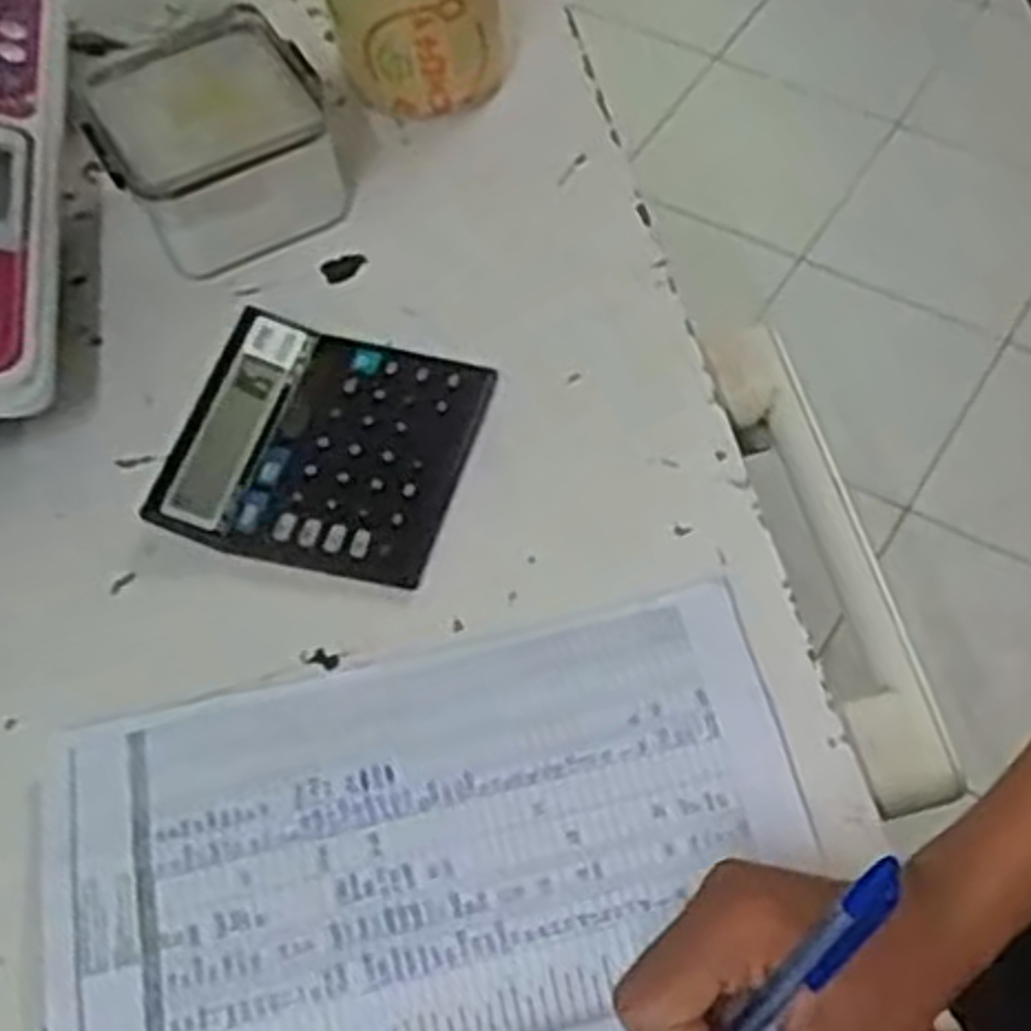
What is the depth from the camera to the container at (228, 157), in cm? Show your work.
Opposite edges: (175, 27), (254, 261)
True size across the view ≈ 12.6 cm
Size in pixels = √((254 − 175)² + (261 − 27)²) = 247 px
Focal length ≈ 1390 px
Depth = focal length × true size ÷ size in pixels = 1390 × 12.6 ÷ 247 = 70.9 cm
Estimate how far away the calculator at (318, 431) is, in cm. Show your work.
Opposite edges: (187, 417), (457, 487)
True size across the view ≈ 13.1 cm
Size in pixels = √((457 − 187)² + (487 − 417)²) = 279 px
Depth = focal length × true size ÷ size in pixels = 1390 × 13.1 ÷ 279 = 65.3 cm
